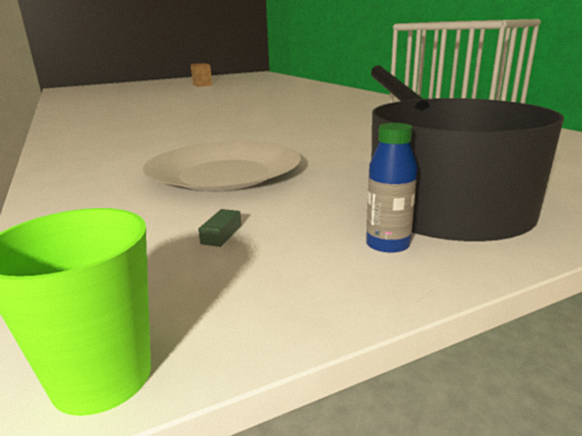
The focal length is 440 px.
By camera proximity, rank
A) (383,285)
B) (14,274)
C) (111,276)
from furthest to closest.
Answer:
(383,285)
(14,274)
(111,276)

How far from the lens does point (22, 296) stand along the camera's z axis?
21.5cm

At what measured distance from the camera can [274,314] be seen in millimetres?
351

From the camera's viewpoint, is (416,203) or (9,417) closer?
(9,417)

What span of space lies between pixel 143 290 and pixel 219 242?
0.646ft

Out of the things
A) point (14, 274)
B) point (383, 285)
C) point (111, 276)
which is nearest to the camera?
point (111, 276)

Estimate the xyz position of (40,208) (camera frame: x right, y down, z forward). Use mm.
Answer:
(-330, -13, 578)

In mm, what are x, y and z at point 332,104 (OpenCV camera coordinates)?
(118, -324, 1247)

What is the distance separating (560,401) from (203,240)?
146.8 cm

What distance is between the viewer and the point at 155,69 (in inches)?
76.99

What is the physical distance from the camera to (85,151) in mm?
845

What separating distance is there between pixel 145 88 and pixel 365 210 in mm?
1425

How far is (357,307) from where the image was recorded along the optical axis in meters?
0.356

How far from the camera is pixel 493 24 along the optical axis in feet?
2.280

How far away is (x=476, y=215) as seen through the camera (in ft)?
1.449

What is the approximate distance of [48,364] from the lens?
0.242 metres

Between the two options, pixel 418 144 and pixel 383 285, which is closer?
pixel 383 285

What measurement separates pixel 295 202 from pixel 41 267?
337 millimetres

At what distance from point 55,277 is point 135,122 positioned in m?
0.961

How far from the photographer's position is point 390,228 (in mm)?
427

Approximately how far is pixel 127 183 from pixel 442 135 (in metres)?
0.458

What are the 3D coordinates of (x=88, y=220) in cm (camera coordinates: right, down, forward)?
(-13.4, 0.2, 29.1)
